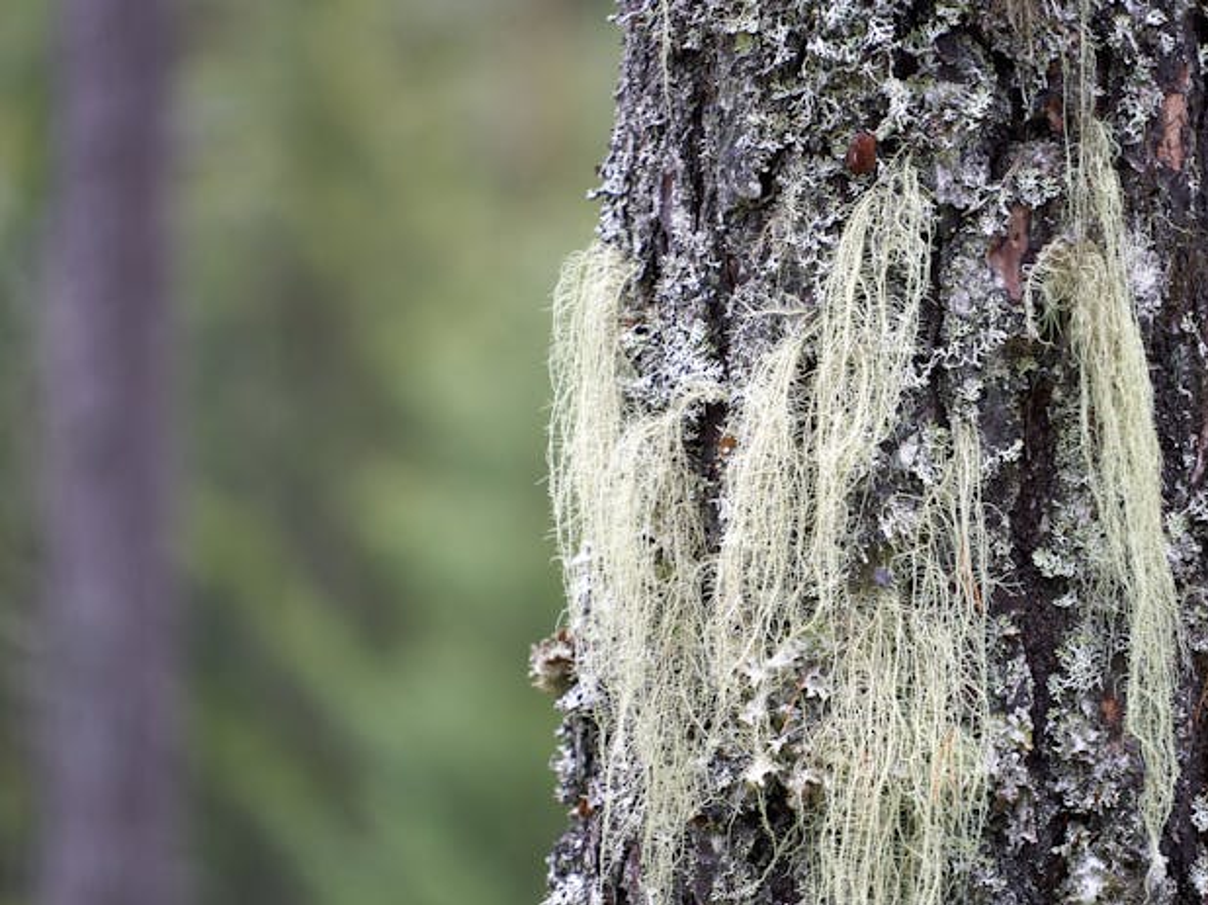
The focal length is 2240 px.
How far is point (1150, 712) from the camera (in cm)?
75.7
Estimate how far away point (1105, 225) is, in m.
0.751
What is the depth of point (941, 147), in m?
0.744
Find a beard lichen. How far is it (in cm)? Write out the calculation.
Position in the image: (1119, 458)
Endpoints: (1083, 124), (1160, 868)
Span in pixels = √((1160 − 1083)² + (868 − 124)²) = 748 px
Physical span ≈ 25.1 cm
Depth = focal length × physical span ÷ span in pixels = 2240 × 25.1 ÷ 748 = 75.2 cm
